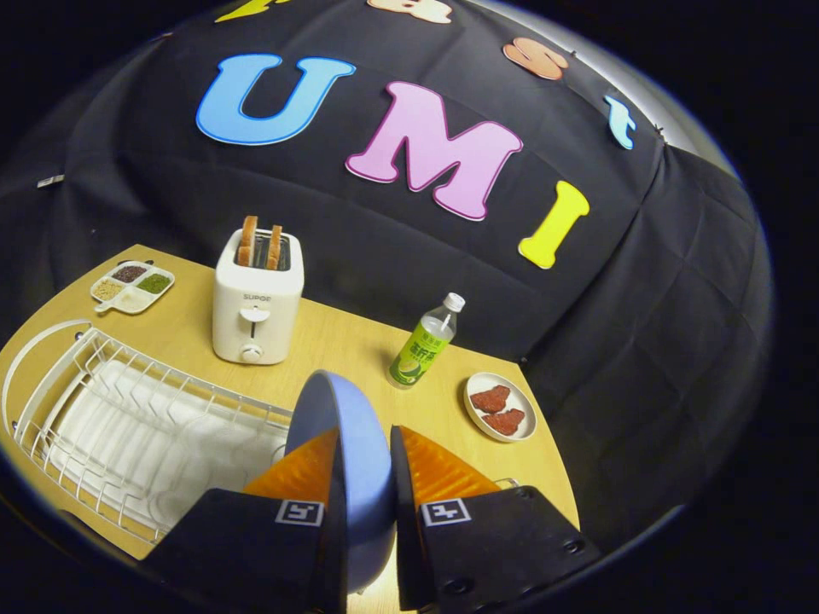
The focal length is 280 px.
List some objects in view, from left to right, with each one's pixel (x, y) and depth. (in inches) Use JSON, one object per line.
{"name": "toast slice", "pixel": [246, 246], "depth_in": 13.6}
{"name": "white toaster", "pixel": [255, 309], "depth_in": 12.8}
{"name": "pink letter M", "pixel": [415, 118], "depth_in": 16.4}
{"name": "green labeled plastic bottle", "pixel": [436, 328], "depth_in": 16.4}
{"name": "brown meat piece", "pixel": [493, 401], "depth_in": 20.4}
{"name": "brown meat piece", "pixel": [507, 423], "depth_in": 18.7}
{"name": "yellow letter I", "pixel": [541, 248], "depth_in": 25.6}

